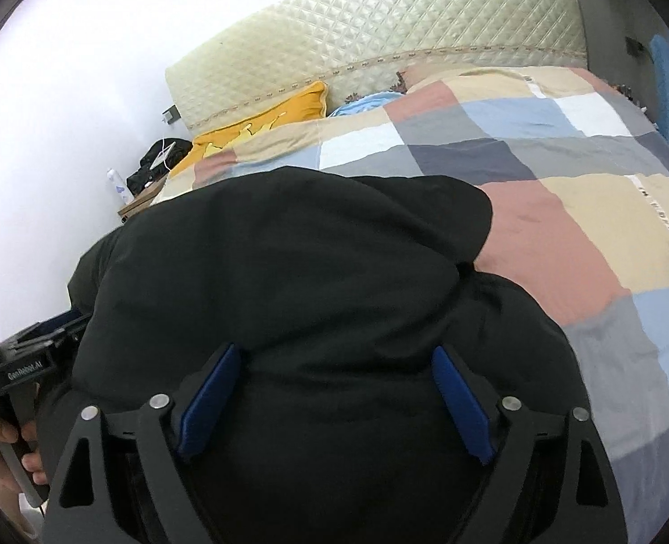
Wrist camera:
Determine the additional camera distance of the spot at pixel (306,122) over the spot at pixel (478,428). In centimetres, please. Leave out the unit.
62.2
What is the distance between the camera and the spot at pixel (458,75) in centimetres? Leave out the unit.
53.3
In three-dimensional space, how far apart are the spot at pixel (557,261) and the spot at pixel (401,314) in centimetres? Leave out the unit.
25.0
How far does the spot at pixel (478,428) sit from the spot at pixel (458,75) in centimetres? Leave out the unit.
78.2
